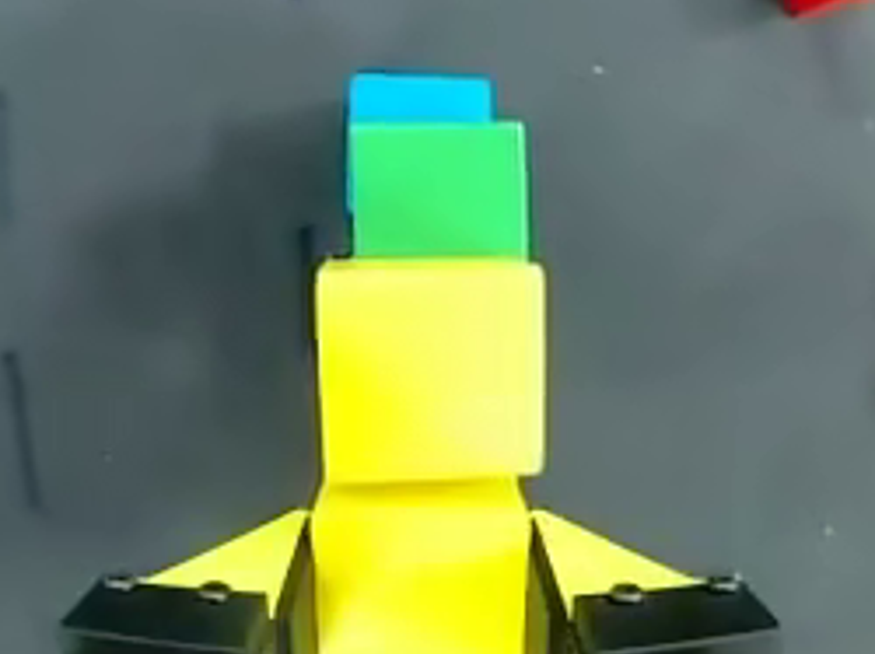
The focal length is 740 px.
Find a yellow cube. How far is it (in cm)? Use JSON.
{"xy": [428, 347], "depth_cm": 9.8}
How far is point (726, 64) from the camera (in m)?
0.193
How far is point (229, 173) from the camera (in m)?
0.183
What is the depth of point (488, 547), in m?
0.098
